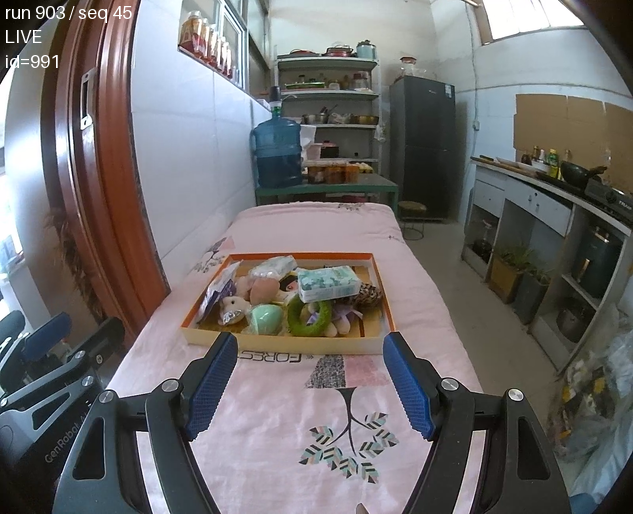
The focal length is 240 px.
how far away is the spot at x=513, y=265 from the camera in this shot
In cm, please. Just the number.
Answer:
103.5
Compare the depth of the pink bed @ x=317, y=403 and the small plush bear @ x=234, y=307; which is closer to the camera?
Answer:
pink bed
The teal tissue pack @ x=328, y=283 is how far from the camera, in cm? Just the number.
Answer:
30.8
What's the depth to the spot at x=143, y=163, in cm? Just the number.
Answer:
34.0
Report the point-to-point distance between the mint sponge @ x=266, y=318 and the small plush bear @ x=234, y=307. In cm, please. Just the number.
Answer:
6.0
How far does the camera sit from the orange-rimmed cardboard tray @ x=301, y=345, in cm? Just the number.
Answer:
30.0
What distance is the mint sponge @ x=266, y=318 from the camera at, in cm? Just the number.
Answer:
32.2
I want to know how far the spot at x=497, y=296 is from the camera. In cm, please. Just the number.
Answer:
117.4
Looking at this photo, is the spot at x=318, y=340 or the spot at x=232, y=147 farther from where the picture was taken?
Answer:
spot at x=232, y=147
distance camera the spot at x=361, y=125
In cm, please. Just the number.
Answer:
201.7
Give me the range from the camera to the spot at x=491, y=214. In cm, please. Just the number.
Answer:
127.7
